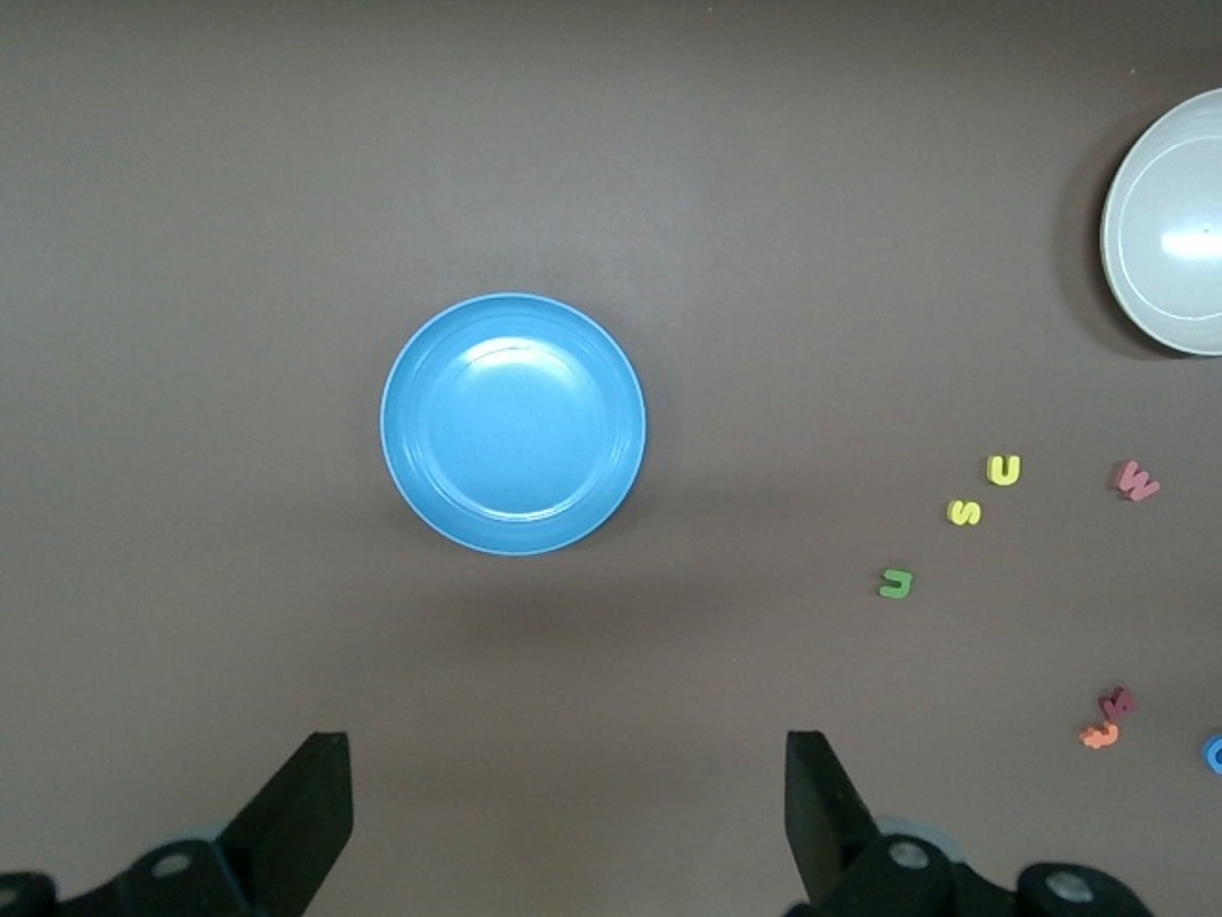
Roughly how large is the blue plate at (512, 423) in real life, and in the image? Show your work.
Actual size ≈ 20.0 cm
Edges: (380, 424), (646, 424)
Size in pixels = 646 - 380 = 266 px
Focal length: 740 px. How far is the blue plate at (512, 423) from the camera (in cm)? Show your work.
Depth = focal length * actual size / size in pixels = 740 * 20.0 / 266 = 55.6 cm
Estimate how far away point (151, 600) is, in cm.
58.8
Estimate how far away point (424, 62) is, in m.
0.538
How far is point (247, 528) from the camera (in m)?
0.583
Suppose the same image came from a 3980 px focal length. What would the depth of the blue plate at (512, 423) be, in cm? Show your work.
Depth = focal length * actual size / size in pixels = 3980 * 20.0 / 266 = 299.2 cm
